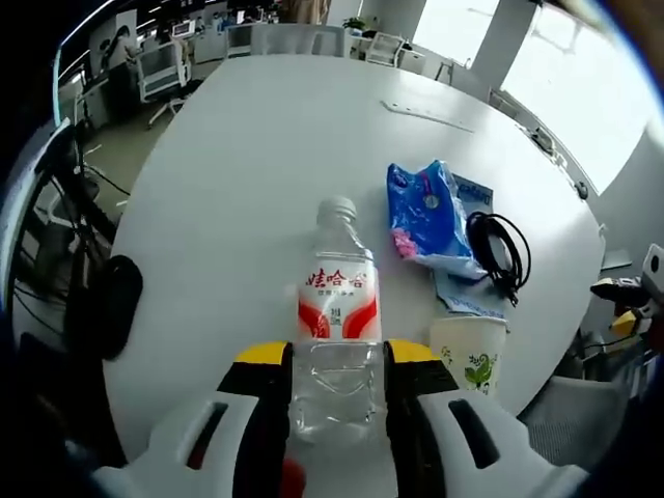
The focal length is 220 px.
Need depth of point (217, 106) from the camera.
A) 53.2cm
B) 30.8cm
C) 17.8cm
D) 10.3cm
B
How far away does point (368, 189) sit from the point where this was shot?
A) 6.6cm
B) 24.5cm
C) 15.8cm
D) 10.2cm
B
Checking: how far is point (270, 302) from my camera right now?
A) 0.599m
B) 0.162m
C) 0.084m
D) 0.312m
B
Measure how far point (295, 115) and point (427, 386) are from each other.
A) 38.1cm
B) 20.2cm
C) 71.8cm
A
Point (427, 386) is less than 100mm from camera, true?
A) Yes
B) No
A
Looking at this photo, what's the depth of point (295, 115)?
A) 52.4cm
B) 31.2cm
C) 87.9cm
B
